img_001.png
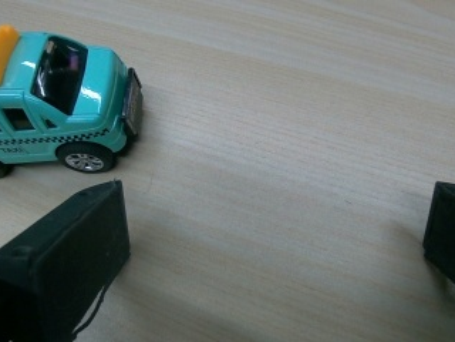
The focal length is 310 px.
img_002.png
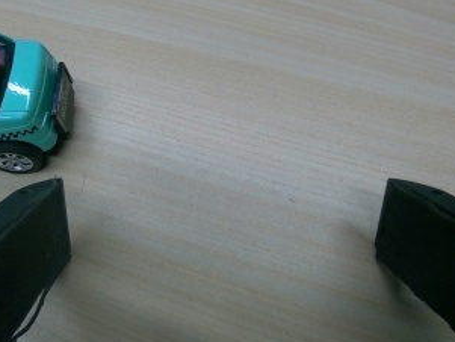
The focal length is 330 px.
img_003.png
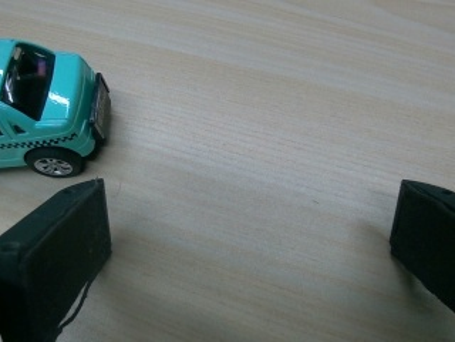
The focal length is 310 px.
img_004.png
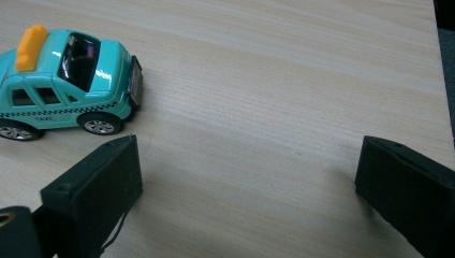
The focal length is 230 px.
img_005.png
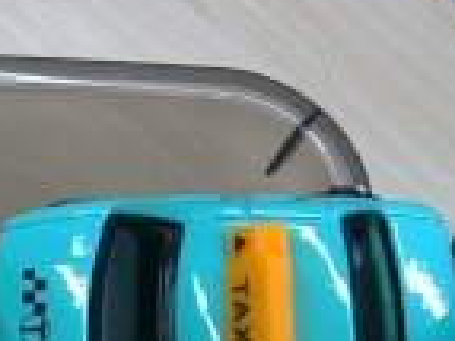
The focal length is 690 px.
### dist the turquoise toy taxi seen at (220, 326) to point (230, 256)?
0.8 centimeters

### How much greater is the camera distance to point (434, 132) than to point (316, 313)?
28.2 centimeters

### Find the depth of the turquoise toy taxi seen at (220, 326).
7.4 centimeters

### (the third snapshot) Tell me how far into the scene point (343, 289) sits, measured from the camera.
9.2 centimeters

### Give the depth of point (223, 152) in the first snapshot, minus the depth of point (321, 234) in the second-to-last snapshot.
2.4 centimeters

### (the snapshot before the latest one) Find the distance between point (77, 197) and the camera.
5.1 centimeters

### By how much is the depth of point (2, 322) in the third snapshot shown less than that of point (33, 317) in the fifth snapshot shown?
2.7 centimeters

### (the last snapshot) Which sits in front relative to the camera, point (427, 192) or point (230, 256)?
Point (230, 256)

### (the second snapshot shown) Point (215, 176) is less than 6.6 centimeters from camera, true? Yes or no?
No

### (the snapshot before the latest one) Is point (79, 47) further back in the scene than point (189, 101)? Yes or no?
No

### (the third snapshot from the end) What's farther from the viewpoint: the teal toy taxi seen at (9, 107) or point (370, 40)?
Point (370, 40)

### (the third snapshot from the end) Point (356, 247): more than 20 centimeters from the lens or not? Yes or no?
No

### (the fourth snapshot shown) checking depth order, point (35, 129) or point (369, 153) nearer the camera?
Point (369, 153)

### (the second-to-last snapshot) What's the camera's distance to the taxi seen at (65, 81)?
8.4 centimeters

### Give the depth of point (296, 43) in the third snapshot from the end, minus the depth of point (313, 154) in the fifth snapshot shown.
-4.0 centimeters

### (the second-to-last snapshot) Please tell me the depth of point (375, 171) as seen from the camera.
7.5 centimeters

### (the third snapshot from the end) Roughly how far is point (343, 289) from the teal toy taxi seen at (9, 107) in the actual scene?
10.9 centimeters

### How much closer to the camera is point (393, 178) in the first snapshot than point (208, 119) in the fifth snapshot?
8.3 centimeters

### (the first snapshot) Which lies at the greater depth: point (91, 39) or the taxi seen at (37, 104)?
Point (91, 39)

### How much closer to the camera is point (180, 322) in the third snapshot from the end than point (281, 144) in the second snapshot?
2.9 centimeters

